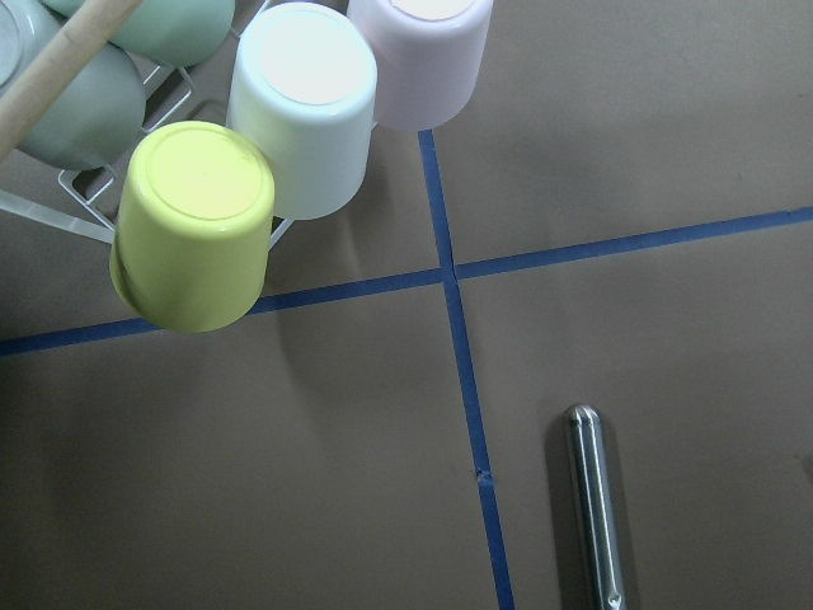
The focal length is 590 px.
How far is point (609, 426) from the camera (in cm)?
38.7
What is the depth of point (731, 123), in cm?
39.8
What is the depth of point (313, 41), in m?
0.240
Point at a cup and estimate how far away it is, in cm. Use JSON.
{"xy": [193, 228], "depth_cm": 23.0}
